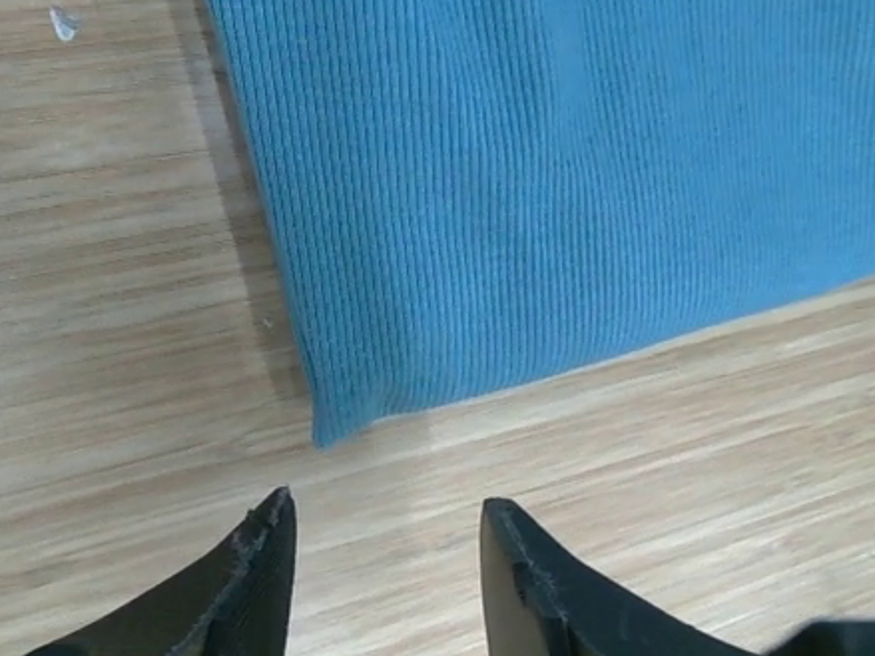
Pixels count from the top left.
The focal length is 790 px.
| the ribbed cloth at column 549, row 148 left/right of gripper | right |
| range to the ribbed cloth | 140 mm |
